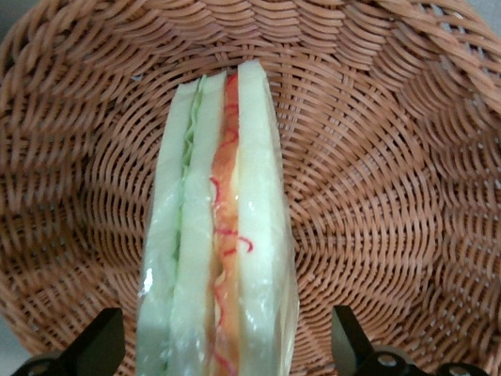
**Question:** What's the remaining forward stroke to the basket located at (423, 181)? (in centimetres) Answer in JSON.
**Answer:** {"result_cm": 4.2}

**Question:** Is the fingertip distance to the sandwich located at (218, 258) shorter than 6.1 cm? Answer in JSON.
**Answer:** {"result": true}

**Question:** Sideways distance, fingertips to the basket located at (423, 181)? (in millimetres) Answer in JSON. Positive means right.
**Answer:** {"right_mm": 93}

